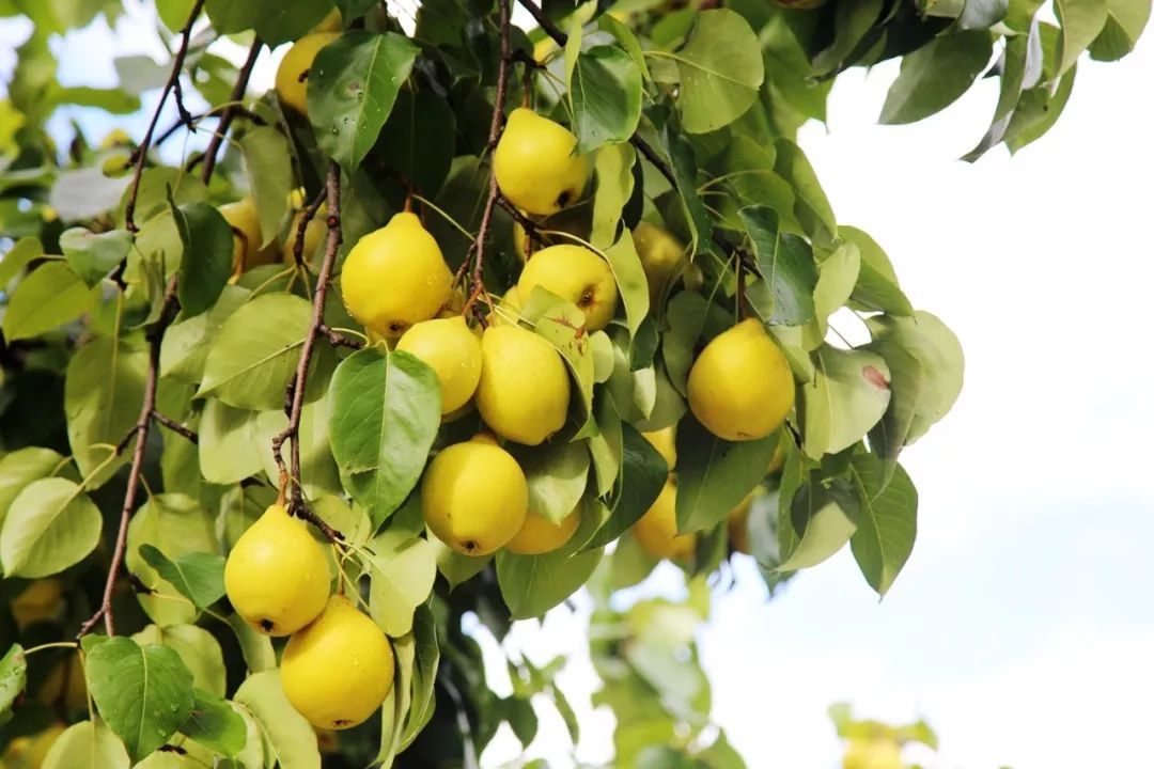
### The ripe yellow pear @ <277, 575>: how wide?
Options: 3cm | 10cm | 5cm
5cm

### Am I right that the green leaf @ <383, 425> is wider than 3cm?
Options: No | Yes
Yes

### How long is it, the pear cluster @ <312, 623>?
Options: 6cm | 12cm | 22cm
12cm

